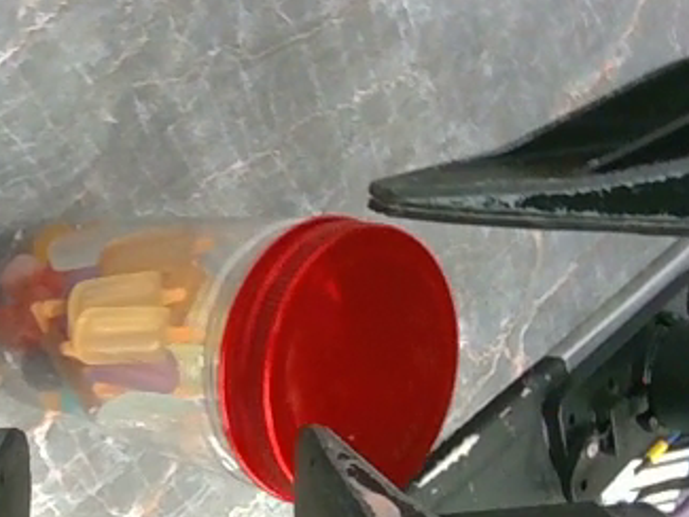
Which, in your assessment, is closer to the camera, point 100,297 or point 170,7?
point 100,297

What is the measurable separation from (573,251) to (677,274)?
0.105m

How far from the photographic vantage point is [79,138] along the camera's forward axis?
0.283 m

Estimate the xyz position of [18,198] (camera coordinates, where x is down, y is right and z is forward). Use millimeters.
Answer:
(-19, -99, 268)

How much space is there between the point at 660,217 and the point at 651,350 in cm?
38.6

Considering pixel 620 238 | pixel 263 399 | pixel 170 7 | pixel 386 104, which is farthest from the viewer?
pixel 620 238

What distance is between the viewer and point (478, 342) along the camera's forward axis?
44.5cm

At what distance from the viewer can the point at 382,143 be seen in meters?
0.388

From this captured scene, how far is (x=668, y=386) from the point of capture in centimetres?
52.5

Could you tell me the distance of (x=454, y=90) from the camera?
1.388ft

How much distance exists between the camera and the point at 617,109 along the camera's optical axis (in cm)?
20.4

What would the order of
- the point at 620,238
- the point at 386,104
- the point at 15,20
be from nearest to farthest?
the point at 15,20
the point at 386,104
the point at 620,238

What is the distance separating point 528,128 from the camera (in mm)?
466

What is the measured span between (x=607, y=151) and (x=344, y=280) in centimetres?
5.7

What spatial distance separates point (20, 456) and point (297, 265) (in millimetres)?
74

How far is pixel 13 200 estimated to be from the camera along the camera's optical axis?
0.266 metres

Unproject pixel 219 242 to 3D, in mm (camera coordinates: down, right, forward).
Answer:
(-3, -28, 200)

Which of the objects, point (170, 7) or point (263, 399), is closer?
point (263, 399)

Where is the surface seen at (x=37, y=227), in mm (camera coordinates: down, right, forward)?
(-10, -94, 272)

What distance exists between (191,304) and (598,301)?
1.213ft

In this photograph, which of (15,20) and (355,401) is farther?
(15,20)

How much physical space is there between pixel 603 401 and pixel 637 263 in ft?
0.284

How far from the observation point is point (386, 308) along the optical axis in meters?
0.200
